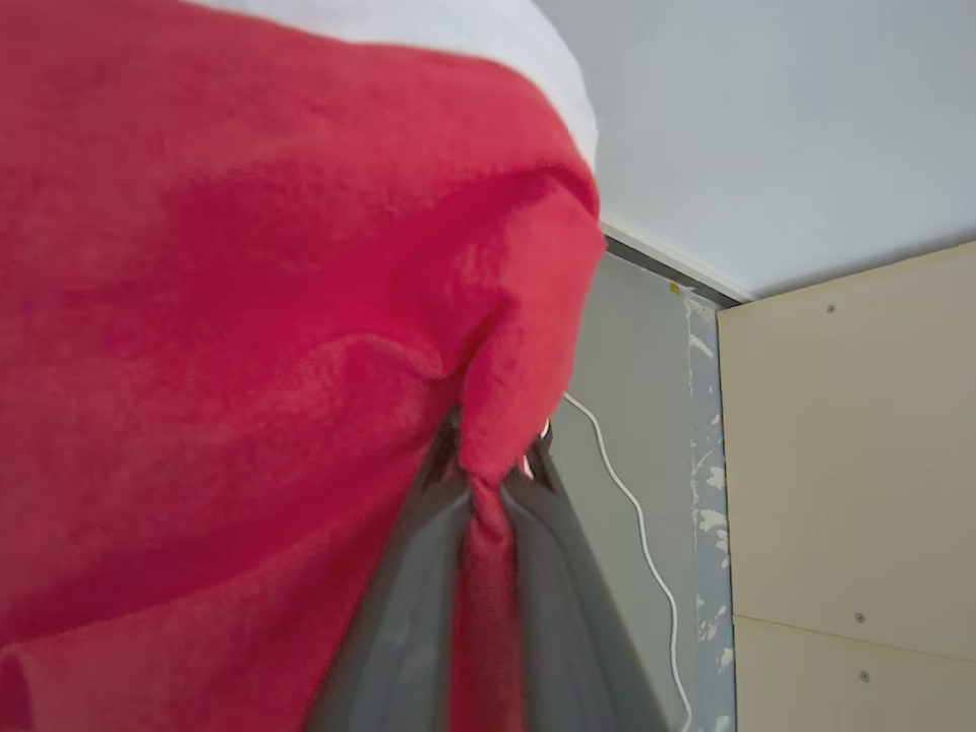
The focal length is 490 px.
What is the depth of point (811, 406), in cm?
82.4
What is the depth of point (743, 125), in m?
0.576
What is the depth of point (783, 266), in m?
0.884
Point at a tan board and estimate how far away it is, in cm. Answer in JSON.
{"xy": [938, 379], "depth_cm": 67.4}
